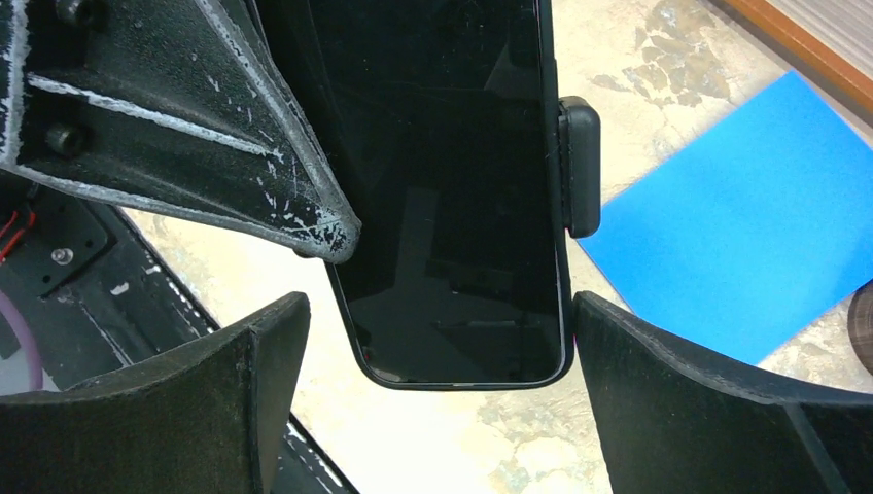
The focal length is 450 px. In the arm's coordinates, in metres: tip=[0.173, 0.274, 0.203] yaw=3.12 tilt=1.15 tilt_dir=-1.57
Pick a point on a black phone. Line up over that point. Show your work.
Black phone: at (422, 76)
Spot straight below the gripper: (440, 300)
Gap right in the image ≈ -0.003 m
Gap up in the image ≈ 0.050 m
Image right, in the arm's axes = (cos(yaw), sin(yaw)) = (cos(3.12), sin(3.12)) = (-1.000, 0.022)
Image up, in the arm's axes = (-sin(yaw), cos(yaw)) = (-0.022, -1.000)
Move = gap right × image right + gap up × image up = -0.003 × (-1.000, 0.022) + 0.050 × (-0.022, -1.000) = (0.002, -0.050) m
Goal = tip + move = (0.173, 0.274) + (0.002, -0.050) = (0.175, 0.224) m
Length of the move = √(0.002² + (-0.050)²) = 0.050 m
Already lined up (within 0.02 m)? 0.050 ≥ 0.02, so no
